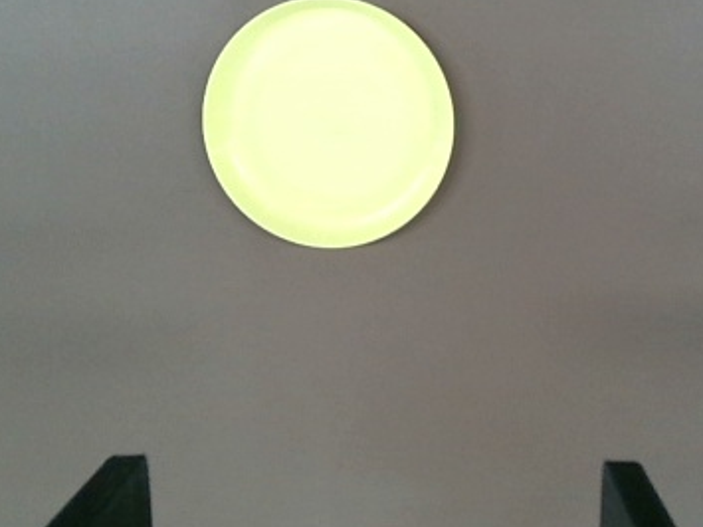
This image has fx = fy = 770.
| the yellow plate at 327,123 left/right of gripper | left |
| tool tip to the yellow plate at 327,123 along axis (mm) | 424 |
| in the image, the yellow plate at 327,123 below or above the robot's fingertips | above |
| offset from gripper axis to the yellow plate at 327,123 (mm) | left by 66; up by 69 |
